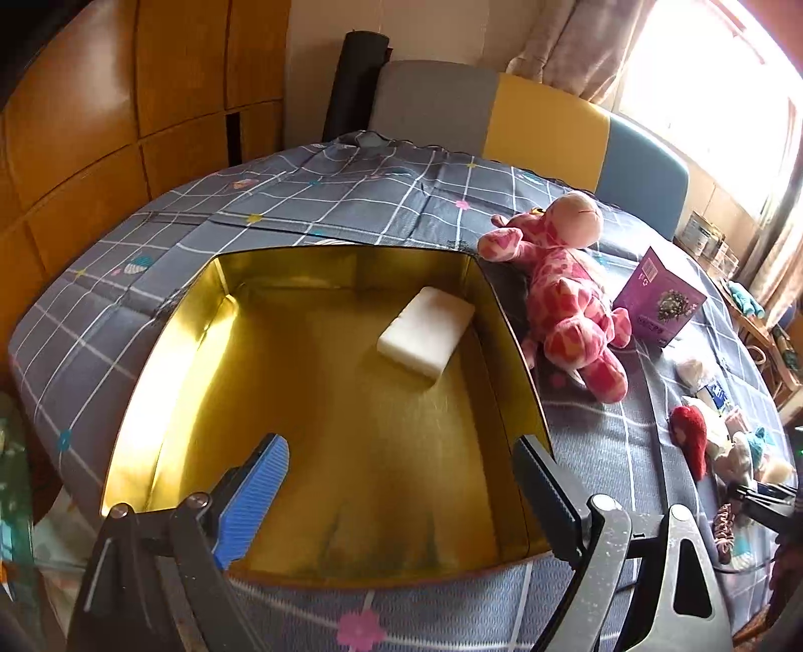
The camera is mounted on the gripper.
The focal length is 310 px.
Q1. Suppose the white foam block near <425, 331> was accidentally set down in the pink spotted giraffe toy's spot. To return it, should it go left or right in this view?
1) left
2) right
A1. 1)

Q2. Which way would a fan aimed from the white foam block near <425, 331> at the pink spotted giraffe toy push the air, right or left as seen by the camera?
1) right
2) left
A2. 1)

